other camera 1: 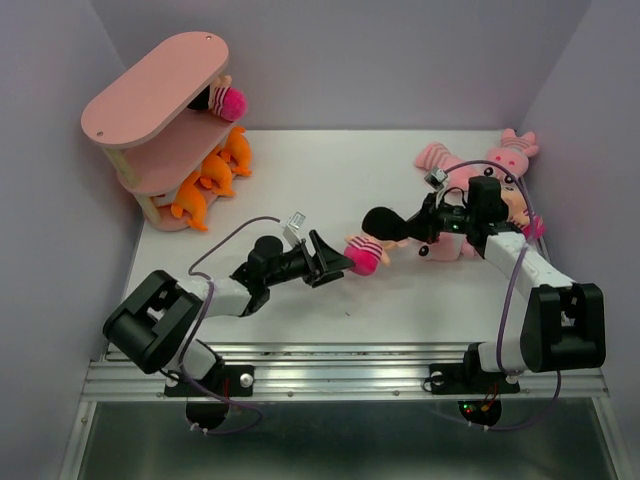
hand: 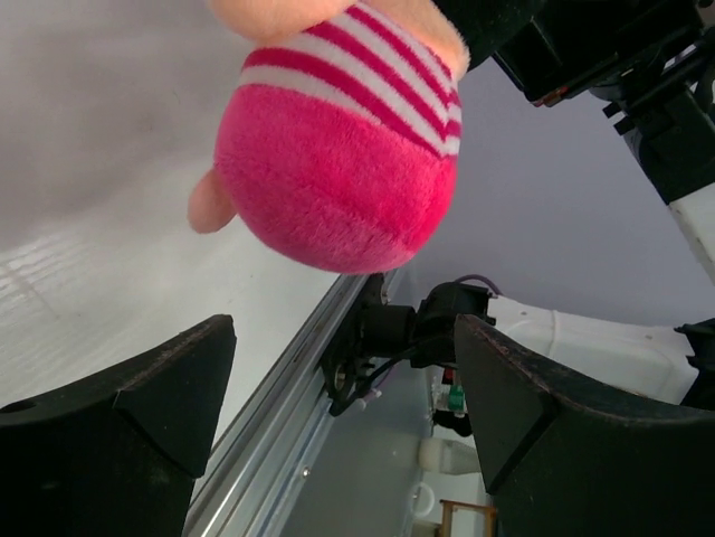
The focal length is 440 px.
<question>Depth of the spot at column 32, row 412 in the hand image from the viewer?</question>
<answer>7.0 centimeters, roughly.</answer>
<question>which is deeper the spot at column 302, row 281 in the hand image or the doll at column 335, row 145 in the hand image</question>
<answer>It's the spot at column 302, row 281 in the hand image.</answer>
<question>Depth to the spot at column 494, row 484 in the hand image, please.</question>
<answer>Estimated at 11.1 centimeters.</answer>
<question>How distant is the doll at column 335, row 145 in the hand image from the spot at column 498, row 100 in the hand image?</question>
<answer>Looks like 58.8 centimeters.</answer>
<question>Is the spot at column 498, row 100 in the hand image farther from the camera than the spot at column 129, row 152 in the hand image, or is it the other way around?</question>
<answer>It would be the spot at column 498, row 100 in the hand image.</answer>
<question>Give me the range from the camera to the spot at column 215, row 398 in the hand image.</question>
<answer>Looks like 13.3 centimeters.</answer>
